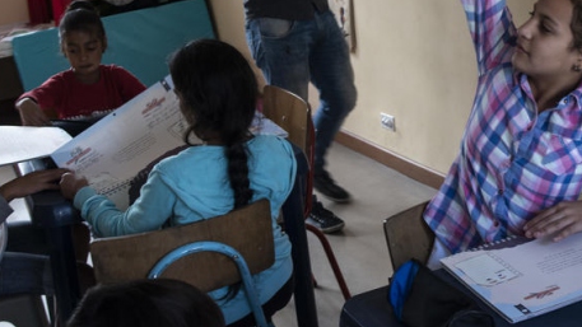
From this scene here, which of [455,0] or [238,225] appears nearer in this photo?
[238,225]

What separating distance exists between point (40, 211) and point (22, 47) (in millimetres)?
2924

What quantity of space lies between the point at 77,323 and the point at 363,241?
2155mm

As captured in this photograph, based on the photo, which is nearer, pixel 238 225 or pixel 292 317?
pixel 238 225

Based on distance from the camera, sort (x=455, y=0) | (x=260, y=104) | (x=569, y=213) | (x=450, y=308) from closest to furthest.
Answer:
(x=450, y=308) < (x=569, y=213) < (x=260, y=104) < (x=455, y=0)

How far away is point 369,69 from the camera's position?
3883 mm

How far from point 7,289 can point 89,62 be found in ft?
2.72

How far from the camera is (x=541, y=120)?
1569 millimetres

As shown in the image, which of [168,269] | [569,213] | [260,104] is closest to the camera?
[569,213]

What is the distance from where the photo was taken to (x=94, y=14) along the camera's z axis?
2.80 m

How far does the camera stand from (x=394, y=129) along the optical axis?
3818mm

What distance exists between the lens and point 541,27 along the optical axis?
1.54 meters

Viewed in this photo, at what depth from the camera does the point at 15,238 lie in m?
2.48

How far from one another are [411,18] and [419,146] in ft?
1.88

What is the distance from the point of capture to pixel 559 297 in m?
1.25

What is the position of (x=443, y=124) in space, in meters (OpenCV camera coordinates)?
(0.63, -0.16, 3.45)

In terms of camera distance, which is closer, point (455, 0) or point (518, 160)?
point (518, 160)

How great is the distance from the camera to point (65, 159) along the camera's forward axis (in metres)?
2.06

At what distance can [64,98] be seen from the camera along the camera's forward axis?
276 centimetres

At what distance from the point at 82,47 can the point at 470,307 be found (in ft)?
6.06

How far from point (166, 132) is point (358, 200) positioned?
1586mm

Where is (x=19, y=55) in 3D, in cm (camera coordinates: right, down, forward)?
(-140, -57, 465)

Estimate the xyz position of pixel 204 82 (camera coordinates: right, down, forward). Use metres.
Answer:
(-0.19, -0.18, 1.89)
